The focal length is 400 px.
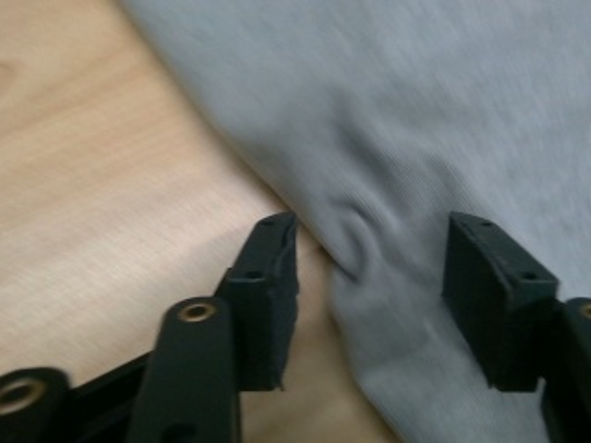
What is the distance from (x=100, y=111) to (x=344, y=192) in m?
0.08

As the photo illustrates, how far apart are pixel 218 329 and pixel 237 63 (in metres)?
0.08

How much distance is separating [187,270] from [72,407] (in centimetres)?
5.5

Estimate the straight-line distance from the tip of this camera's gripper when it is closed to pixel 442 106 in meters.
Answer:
0.05

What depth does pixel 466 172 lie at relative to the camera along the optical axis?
10.3 centimetres

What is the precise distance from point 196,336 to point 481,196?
3.09 inches

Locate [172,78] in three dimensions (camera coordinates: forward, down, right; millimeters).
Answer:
(127, -44, -38)

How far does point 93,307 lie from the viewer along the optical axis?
10.9 centimetres

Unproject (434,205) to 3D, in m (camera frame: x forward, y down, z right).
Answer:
(0.098, -0.004, 0.035)

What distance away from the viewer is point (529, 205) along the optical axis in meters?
0.10

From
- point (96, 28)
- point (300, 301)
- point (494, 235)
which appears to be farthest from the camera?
point (96, 28)

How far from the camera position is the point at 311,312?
0.345 ft

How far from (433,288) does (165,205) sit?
0.256ft

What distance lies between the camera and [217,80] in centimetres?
11.4

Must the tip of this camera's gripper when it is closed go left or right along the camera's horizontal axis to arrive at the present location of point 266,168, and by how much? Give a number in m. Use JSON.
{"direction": "left", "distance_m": 0.028}

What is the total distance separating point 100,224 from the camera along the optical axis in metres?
0.12

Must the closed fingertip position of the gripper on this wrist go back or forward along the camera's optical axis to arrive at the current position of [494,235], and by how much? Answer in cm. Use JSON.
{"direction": "back", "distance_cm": 2.9}

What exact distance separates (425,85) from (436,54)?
0.01 metres

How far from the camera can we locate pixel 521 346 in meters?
0.07

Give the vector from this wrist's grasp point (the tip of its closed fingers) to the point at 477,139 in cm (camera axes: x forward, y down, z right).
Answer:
(0.0, -3.0, 3.2)

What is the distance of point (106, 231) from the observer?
0.381 ft

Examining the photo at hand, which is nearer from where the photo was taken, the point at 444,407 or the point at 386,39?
the point at 444,407

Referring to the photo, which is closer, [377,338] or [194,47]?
[377,338]

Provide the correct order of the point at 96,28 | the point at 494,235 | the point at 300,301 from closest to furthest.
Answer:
1. the point at 494,235
2. the point at 300,301
3. the point at 96,28

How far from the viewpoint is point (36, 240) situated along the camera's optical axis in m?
0.11

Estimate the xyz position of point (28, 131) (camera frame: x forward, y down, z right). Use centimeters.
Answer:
(12.5, -2.7, -7.9)
